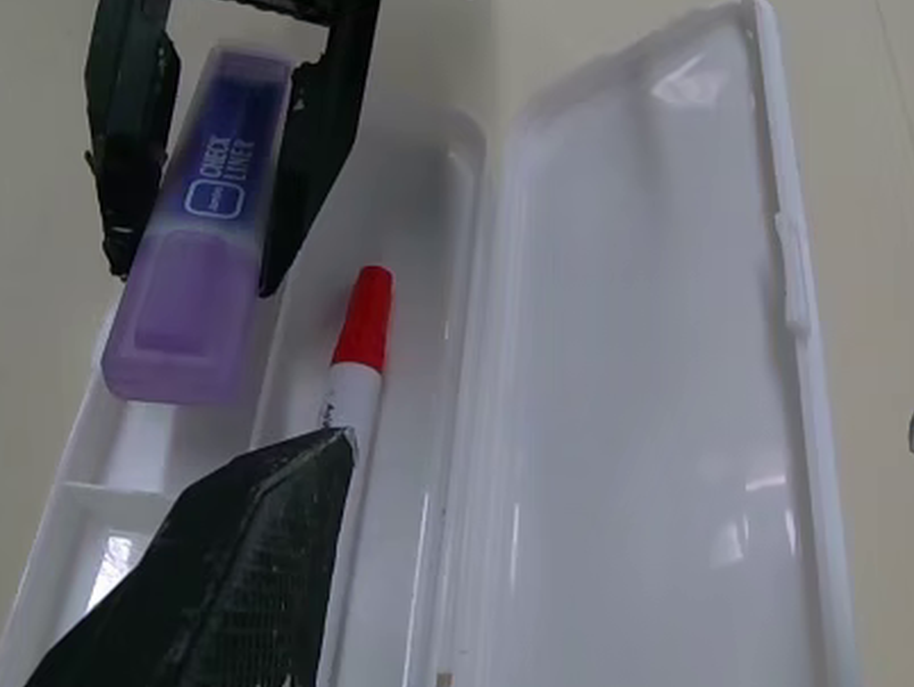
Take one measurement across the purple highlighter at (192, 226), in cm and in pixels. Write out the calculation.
Actual span: about 2.4 cm
Edge pixels: (151, 219), (263, 238)
Apparent span = sqrt((263 - 151)^2 + (238 - 219)^2) = 114 px
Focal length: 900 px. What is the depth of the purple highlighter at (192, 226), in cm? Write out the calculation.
Depth = focal length * actual span / apparent span = 900 * 2.4 / 114 = 18.9 cm
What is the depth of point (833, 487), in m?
0.158
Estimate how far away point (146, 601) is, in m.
0.065
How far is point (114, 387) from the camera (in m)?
0.186
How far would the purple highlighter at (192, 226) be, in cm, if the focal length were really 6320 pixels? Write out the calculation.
Depth = focal length * actual span / apparent span = 6320 * 2.4 / 114 = 133.1 cm
